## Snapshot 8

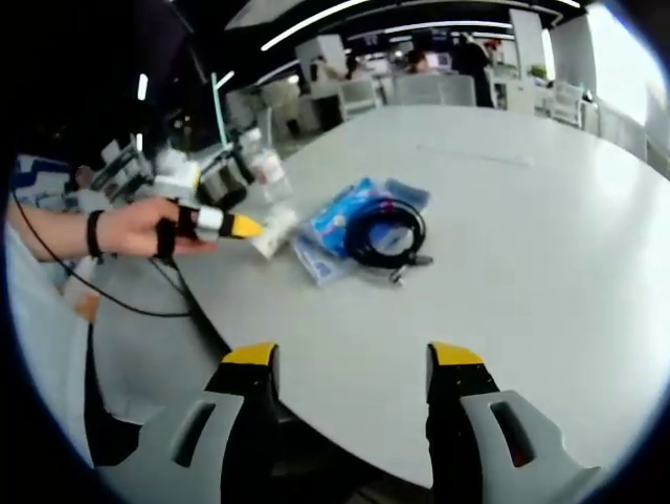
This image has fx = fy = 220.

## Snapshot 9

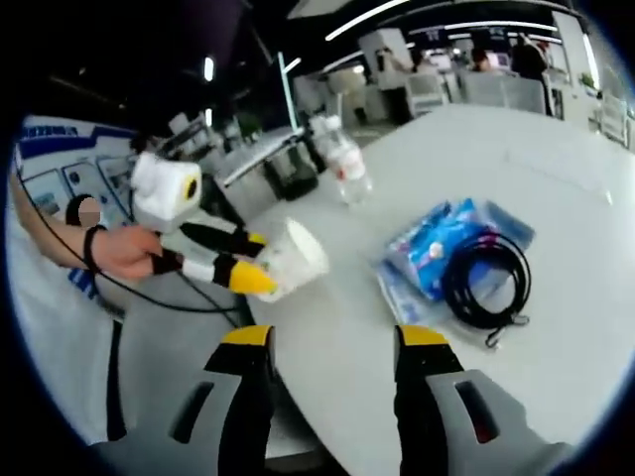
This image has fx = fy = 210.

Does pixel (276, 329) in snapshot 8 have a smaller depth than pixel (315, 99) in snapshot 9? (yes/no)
Yes.

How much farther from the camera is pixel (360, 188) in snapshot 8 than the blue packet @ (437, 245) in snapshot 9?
12.8 cm.

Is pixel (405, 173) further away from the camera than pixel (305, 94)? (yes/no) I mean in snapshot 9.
No.

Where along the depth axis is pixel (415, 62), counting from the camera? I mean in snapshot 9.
198.2 cm.

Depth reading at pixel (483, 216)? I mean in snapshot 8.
28.4 cm.

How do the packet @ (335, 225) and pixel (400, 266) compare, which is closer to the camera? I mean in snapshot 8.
Pixel (400, 266).

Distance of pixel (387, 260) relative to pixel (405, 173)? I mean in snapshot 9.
26.6 cm.

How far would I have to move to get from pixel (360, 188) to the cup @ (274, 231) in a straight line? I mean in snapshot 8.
14.8 cm.

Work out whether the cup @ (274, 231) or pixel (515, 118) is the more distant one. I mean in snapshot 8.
Pixel (515, 118).

